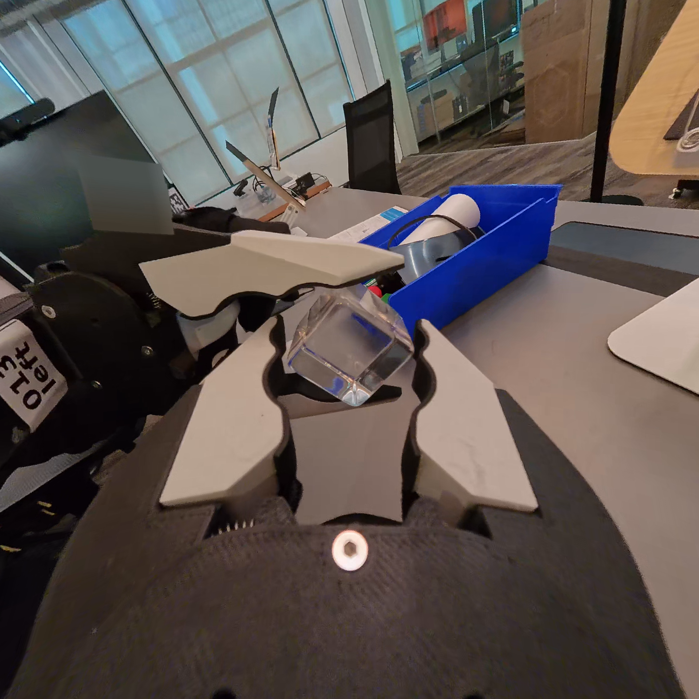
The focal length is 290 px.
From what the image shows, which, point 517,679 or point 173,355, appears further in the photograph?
point 173,355

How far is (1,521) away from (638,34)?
4152 millimetres

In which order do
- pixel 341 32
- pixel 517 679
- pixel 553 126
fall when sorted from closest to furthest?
1. pixel 517 679
2. pixel 553 126
3. pixel 341 32

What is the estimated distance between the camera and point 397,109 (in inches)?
173.53

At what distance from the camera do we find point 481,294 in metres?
0.419

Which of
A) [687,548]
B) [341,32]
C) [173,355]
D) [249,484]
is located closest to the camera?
[249,484]

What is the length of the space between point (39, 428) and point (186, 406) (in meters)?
0.137

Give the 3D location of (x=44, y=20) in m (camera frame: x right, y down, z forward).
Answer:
(-3.205, -3.453, 3.079)

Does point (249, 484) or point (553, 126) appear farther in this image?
point (553, 126)

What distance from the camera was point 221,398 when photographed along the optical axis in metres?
0.086

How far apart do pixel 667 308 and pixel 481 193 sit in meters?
0.314

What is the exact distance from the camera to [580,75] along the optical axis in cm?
225.1

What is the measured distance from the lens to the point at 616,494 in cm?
21.6

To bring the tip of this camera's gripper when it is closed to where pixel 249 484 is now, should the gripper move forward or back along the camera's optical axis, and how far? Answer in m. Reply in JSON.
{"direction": "back", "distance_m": 0.088}

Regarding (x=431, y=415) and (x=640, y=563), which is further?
(x=640, y=563)

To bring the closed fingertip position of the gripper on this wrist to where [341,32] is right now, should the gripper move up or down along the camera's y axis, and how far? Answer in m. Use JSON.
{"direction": "up", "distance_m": 4.311}

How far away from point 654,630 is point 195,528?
7.7 centimetres

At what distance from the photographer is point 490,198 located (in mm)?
487

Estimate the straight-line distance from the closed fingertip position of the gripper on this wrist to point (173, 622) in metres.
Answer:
0.126

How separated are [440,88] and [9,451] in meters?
5.738

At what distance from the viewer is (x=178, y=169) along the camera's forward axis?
4.099m

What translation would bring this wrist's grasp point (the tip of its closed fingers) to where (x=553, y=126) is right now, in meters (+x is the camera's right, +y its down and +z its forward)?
(1.821, -1.979, 2.470)

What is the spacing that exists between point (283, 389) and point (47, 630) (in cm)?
10.3

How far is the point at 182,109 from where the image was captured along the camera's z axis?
12.617ft

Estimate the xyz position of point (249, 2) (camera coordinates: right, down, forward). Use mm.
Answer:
(-1232, -4280, 3616)

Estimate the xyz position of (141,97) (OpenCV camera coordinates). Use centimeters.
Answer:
(-259.9, -314.9, 365.8)

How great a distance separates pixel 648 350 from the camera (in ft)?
0.924
